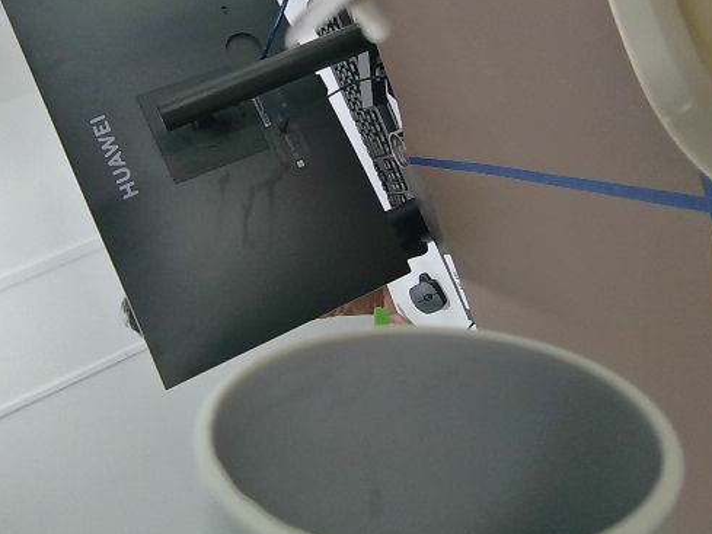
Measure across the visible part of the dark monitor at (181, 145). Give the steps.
Physical size ≈ 31.4 cm
Endpoints: (82, 188), (322, 86)
Apparent size = √((322 - 82)² + (188 - 86)²) = 261 px
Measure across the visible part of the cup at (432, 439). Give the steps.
Physical size ≈ 8.5 cm
Endpoints: (197, 439), (676, 439)
Apparent size = 676 - 197 = 479 px
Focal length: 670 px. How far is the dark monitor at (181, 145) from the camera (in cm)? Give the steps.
Depth = focal length · physical size / apparent size = 670 · 31.4 / 261 = 80.6 cm
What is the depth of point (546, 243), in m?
0.566
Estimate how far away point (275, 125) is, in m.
0.835
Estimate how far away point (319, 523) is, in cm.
15.0
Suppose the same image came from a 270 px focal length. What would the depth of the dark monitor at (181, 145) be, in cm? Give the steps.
Depth = focal length · physical size / apparent size = 270 · 31.4 / 261 = 32.5 cm
